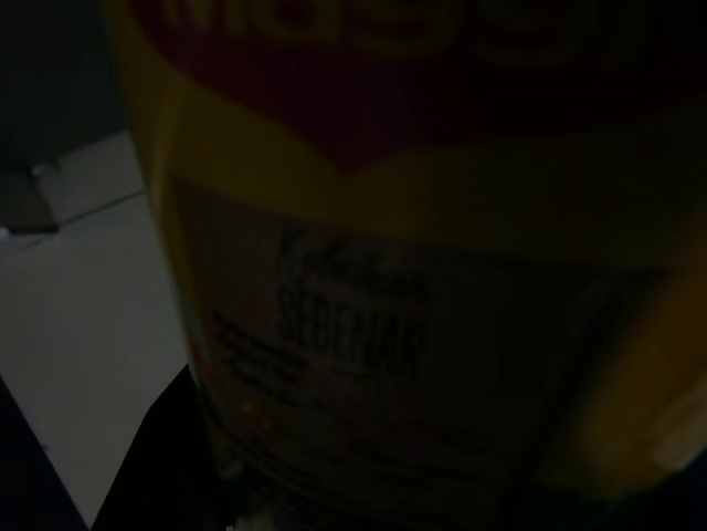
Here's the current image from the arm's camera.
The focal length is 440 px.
- How far off is the yellow labelled tub seen at (410,276) from whoever took this picture in centimeters?
- 5.4 centimetres
- Camera distance of the spot at pixel (668,318) in centimeters?
- 5.5 centimetres
- From this vantage point, how far off is the spot at pixel (417,438) in centimeters?
- 6.3 centimetres
- If you measured straight from the yellow labelled tub seen at (410,276) to the spot at pixel (545,449) with a ruler, what would you get in centimeters?
- 3.3 centimetres
- Can you tell how far the spot at pixel (692,388) is from the camera in centimeters?
- 6.0 centimetres
- Depth reading at the spot at pixel (350,185) in centimeters?
- 5.2 centimetres
- More than 4 centimetres between the camera and the spot at pixel (213,196)? (Y/N)
- Y
- How far apart, point to point, are the spot at pixel (350,185) and the spot at pixel (668,318) in centimeters?
- 4.3 centimetres
